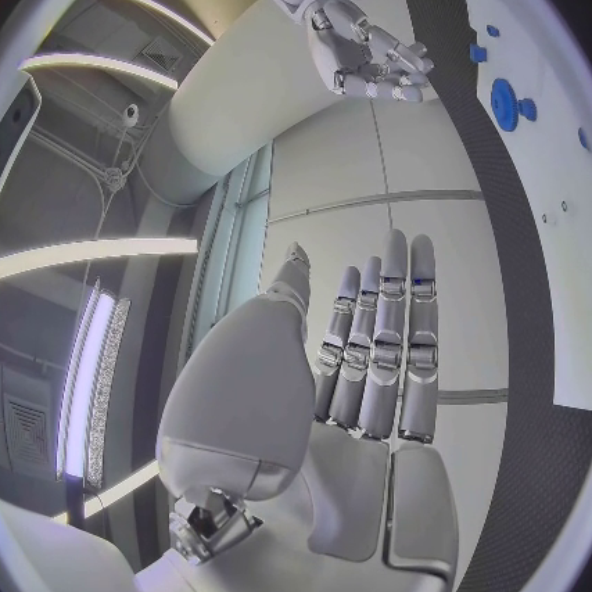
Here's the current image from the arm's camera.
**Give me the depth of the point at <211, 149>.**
Approx. 1188 millimeters

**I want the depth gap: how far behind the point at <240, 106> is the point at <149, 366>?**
Approx. 465 millimeters

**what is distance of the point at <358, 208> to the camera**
Approx. 1006 millimeters

